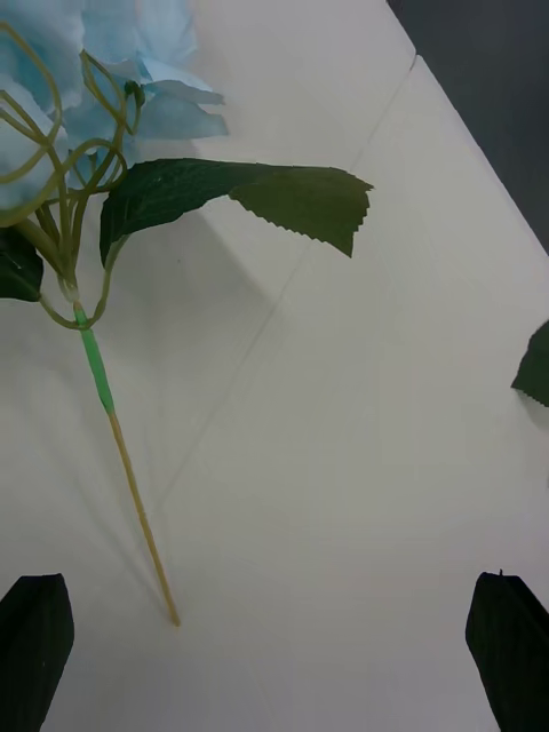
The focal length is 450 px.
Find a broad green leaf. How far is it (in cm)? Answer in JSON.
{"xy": [22, 270], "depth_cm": 13.1}
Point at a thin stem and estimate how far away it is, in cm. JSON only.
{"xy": [94, 357], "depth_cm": 19.2}
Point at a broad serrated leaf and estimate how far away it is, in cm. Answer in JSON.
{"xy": [532, 374], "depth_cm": 36.4}
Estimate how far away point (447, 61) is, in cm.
29.2
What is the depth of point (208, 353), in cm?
22.0
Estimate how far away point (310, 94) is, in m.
0.233
